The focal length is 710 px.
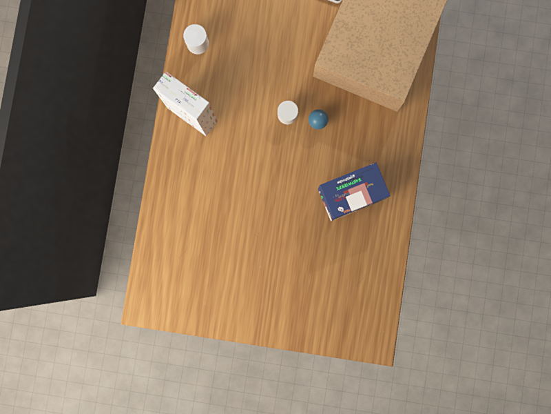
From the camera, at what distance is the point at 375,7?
1.357 metres

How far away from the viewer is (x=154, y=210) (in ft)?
4.650

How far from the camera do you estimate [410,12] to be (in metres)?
1.355

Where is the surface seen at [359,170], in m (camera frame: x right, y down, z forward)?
(0.160, -0.070, 1.347)

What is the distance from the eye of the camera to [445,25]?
217.4 cm

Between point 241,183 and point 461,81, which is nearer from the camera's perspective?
point 241,183

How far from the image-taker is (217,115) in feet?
4.698

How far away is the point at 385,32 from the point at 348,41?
7.2 cm

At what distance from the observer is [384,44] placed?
1350 millimetres

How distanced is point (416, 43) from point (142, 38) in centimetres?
109.0

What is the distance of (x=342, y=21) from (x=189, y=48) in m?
0.309

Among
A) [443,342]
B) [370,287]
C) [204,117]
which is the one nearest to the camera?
[204,117]

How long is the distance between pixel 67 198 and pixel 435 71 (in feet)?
3.787

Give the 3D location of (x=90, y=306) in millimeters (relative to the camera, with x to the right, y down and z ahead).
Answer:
(-550, 296, 2114)

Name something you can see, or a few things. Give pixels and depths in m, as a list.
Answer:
- cylinder (195, 38): 1.394 m
- ball (318, 119): 1.389 m
- box (353, 191): 1.343 m

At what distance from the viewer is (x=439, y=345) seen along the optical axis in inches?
82.41

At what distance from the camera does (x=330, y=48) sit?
135.1 centimetres

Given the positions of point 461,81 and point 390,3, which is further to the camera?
point 461,81
